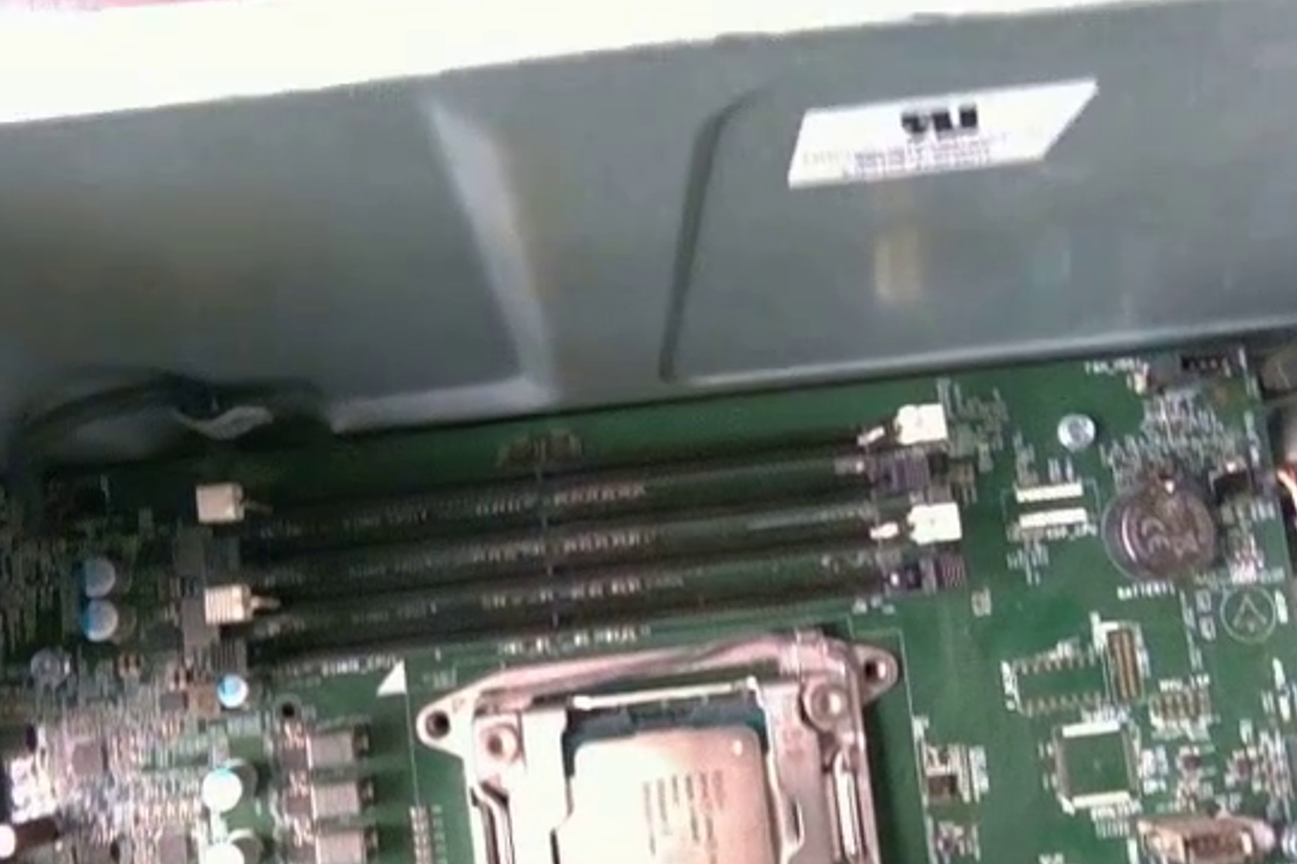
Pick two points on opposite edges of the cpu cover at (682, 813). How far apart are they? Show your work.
True size ≈ 8.4 cm
Opposite edges: (469, 822), (873, 805)
Apparent size = sqrt((873 - 469)^2 + (822 - 805)^2) = 404 px
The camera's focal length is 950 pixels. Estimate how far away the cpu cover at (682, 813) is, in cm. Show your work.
Distance = focal length * true size / apparent size = 950 * 8.4 / 404 = 19.8 cm
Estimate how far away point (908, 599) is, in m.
0.21
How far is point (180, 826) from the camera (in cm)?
20.0
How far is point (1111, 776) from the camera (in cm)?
20.4
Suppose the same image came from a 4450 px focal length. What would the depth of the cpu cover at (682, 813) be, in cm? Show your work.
Distance = focal length * true size / apparent size = 4450 * 8.4 / 404 = 92.5 cm
